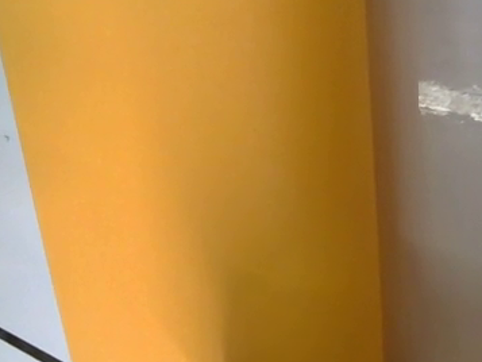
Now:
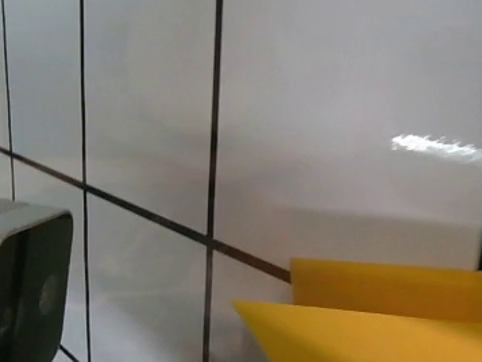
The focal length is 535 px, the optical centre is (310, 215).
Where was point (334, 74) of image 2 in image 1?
out of view
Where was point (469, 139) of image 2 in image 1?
out of view
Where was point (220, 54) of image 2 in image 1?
out of view
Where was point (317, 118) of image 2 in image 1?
out of view
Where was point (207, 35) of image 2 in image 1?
out of view
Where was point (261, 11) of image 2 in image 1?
out of view
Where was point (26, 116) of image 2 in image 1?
out of view
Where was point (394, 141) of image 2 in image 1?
out of view
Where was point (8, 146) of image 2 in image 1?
out of view
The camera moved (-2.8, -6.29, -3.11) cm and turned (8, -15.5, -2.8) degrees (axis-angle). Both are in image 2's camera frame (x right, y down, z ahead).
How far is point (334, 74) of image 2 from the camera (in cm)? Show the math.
Match in image 1: out of view, so can't triangulate
Estimated depth ≈ 14.0 cm
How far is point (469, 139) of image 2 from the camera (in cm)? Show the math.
Match in image 1: out of view, so can't triangulate
Estimated depth ≈ 11.6 cm
